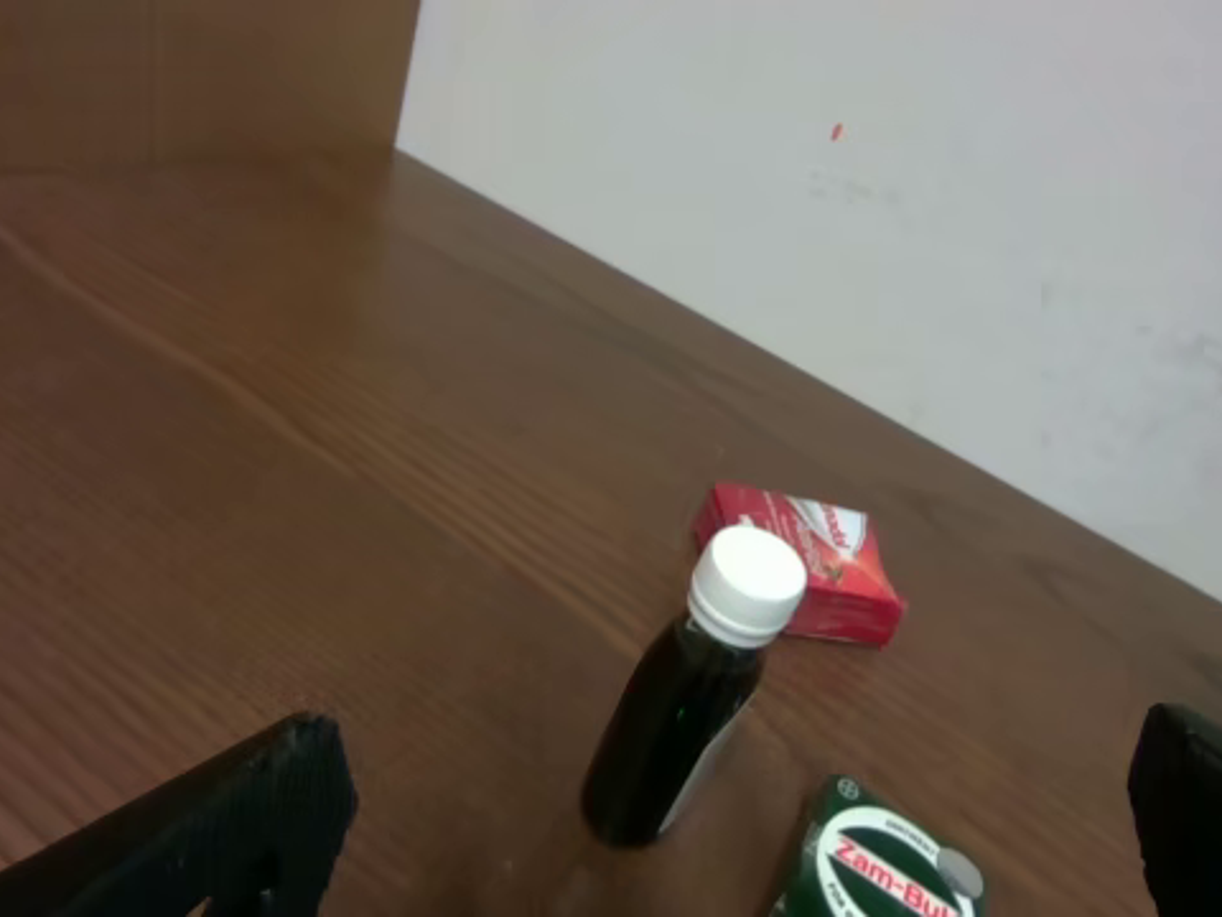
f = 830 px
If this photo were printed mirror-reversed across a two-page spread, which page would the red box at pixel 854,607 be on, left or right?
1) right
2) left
2
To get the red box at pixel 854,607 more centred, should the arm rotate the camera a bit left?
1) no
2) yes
1
